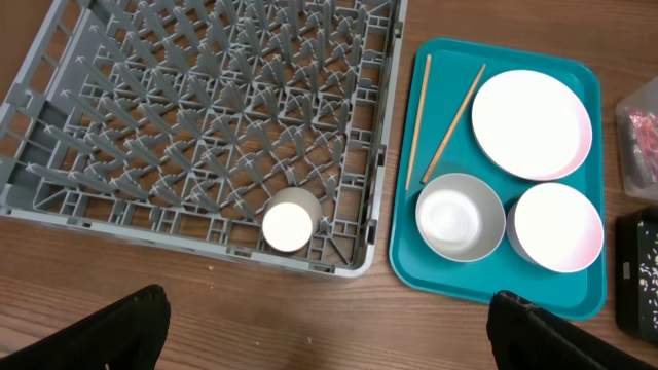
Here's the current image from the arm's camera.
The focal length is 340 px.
Q: what is distance of point <345, 196> to the camera
Answer in a sentence.
A: From the lens, point <345, 196> is about 48.6 centimetres away.
Q: I'd like the distance from the camera to point <155, 296>. Answer in a sentence.
A: The camera is separated from point <155, 296> by 8.8 centimetres.
Q: Point <294, 171> and point <22, 24>: distance? Answer in a sentence.
A: A straight line from point <294, 171> to point <22, 24> would be 54.5 centimetres long.
